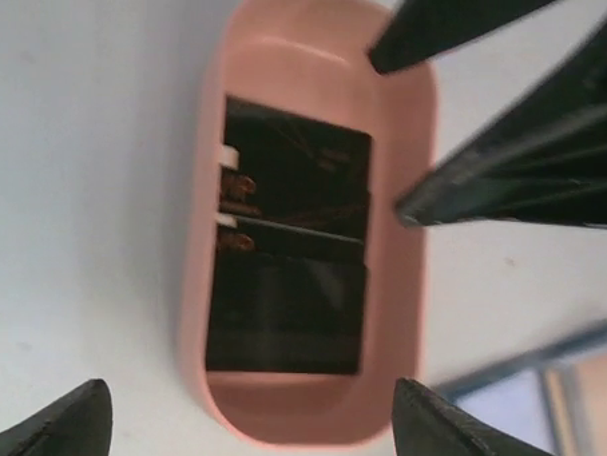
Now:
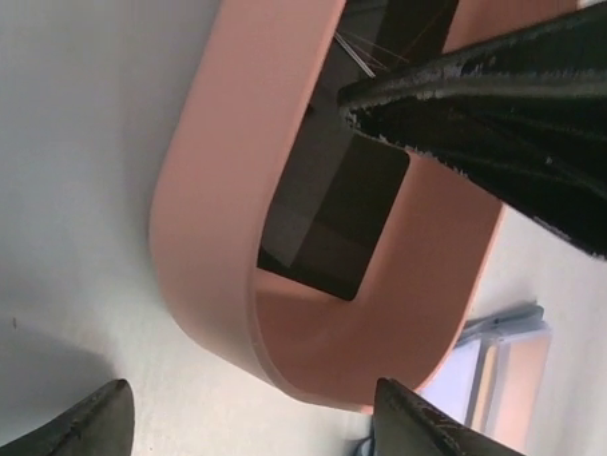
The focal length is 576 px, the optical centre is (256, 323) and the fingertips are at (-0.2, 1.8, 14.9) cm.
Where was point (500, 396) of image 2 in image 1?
[585, 415]
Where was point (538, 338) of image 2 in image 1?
out of view
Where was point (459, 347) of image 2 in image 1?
[503, 381]
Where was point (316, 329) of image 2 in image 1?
[336, 400]
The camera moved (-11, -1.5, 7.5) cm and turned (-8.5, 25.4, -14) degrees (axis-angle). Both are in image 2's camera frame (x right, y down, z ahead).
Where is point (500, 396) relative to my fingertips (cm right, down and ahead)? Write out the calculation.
Match in image 1: (585, 415)
Lens distortion: small
Without the rotation = (585, 415) rotated by (8.5, -25.4, 14) degrees = (282, 360)
Shift in x = 282 - 500 = -218 px
Pixels from centre = 282 - 256 = 26 px
Depth = (focal length * move right - pixels from centre * move ahead) / shift = (576 * (-11) - 26 * 7.5) / (-218) = (-6336 - 195) / (-218) = -6531 / (-218) = 30.0 cm
Right of the camera = (x - centre x) * depth / focal length = (500 - 256) * 30.0 / 576 = 12.7 cm
Down from the camera = (y - centre y) * depth / focal length = (396 - 323) * 30.0 / 576 = 3.8 cm
From the fingertips = (right, down, depth) - fingertips = (12.7, 3.8, 30.0) - (-0.2, 1.8, 14.9) = (12.9, 2.0, 15.1) cm
If I closed now, would that point be between the fingertips? no
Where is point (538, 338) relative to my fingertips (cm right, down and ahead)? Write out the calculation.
Match in image 1: out of view, so can't triangulate
Depth ~ 30.9 cm
Right of the camera = (x - centre x) * depth / focal length = (538 - 256) * 30.9 / 576 = 15.1 cm
Down from the camera = (y - centre y) * depth / focal length = (338 - 323) * 30.9 / 576 = 0.8 cm
From the fingertips = (right, down, depth) - fingertips = (15.1, 0.8, 30.9) - (-0.2, 1.8, 14.9) = (15.3, -1.0, 16.0) cm
If I closed now, would that point be between the fingertips? no
